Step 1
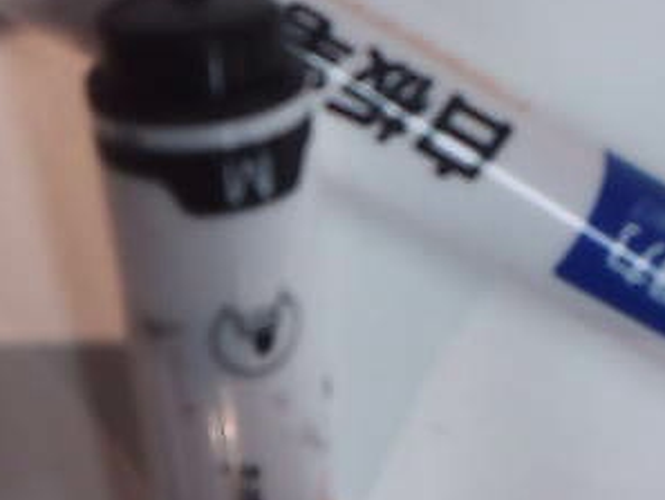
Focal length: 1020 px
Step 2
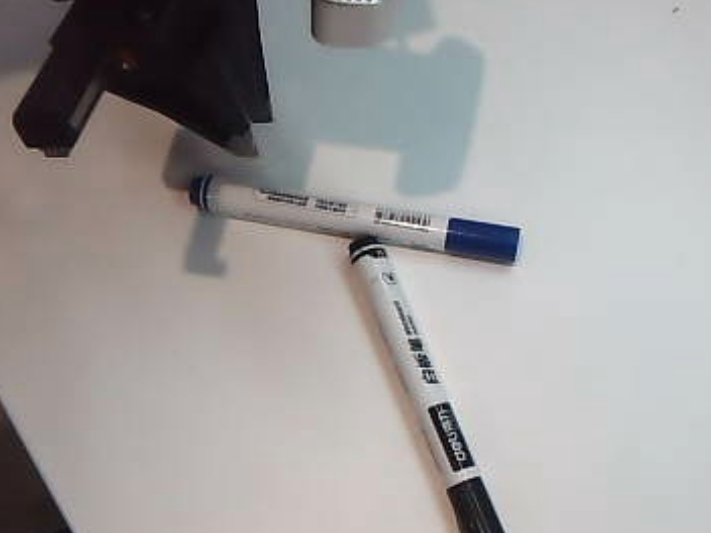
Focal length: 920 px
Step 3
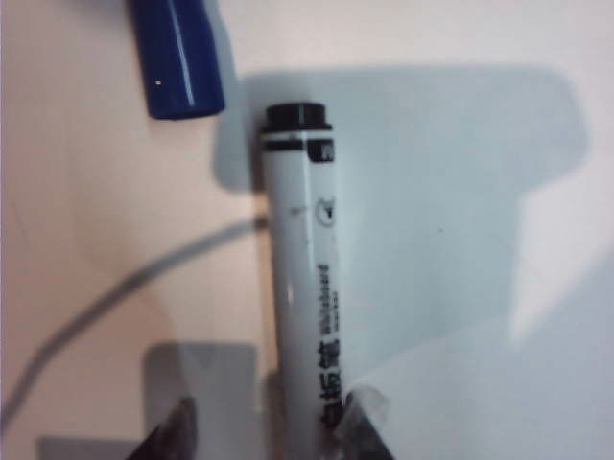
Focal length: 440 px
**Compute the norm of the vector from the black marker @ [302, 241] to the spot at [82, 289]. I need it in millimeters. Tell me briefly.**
About 62 mm apart.

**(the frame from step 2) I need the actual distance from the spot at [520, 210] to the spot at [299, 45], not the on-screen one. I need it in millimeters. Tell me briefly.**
I get 133 mm.

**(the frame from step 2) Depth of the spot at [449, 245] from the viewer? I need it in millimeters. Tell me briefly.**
It's about 396 mm away.

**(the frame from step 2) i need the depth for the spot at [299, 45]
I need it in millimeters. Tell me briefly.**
451 mm or so.

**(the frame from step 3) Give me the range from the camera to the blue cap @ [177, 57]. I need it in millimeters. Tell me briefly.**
Maybe 90 mm.

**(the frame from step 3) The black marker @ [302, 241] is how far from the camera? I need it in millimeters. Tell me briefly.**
94 mm from the camera.

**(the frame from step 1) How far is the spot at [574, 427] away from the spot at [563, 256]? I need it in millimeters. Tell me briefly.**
Just about 30 mm.

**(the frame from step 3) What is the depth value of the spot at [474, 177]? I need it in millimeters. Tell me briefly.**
Close to 102 mm.

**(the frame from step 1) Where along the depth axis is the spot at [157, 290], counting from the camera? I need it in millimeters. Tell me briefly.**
About 74 mm from the camera.

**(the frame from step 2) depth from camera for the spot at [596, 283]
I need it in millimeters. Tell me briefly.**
Around 392 mm.

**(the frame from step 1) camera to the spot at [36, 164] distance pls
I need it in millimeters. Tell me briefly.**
Estimated at 99 mm.

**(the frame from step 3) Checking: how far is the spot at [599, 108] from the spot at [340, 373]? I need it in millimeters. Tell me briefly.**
roughly 83 mm

